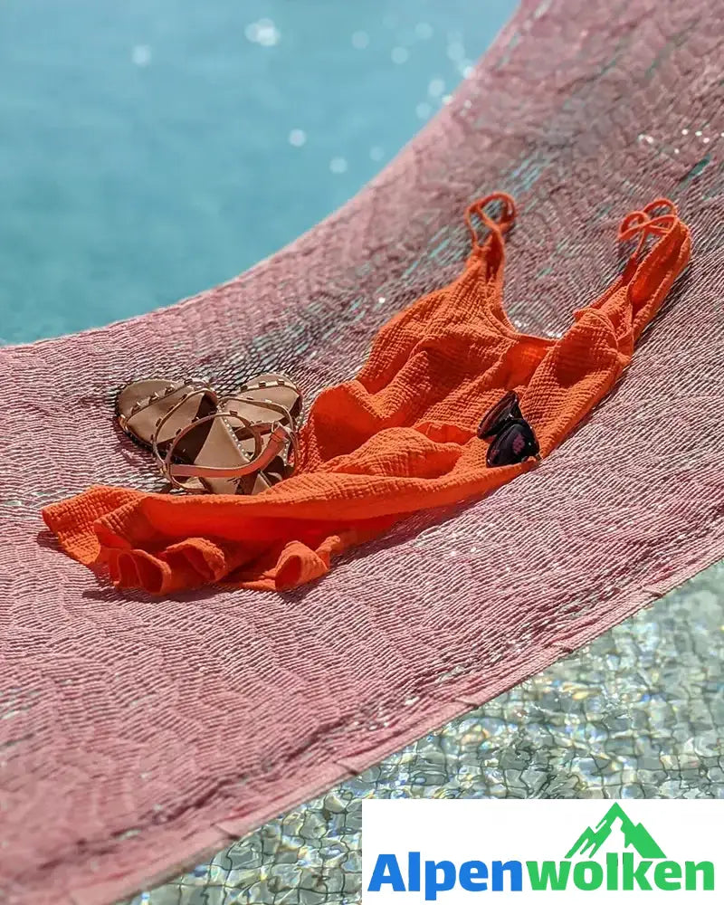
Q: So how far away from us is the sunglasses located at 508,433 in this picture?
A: It's 219.7 centimeters away.
